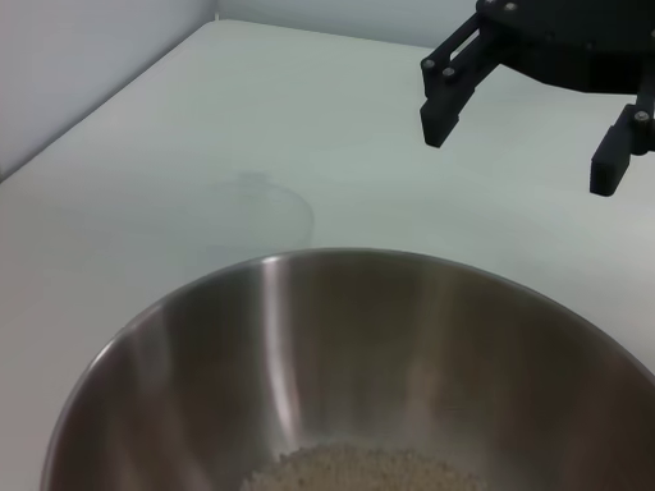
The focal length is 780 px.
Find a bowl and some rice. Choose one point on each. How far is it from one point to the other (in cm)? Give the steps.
Bowl: at (284, 353), depth ≈ 34.9 cm
Rice: at (335, 466), depth ≈ 35.1 cm
Gap in the image plane ≈ 5.5 cm
Depth gap = 35.1 - 34.9 = 0.2 cm
Total distance = √(gap in the image plane² + depth gap²) = √(5.5² + 0.2²) = 5.5 cm
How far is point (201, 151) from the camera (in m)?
0.605
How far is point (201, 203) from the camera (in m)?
0.542
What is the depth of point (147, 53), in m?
0.736
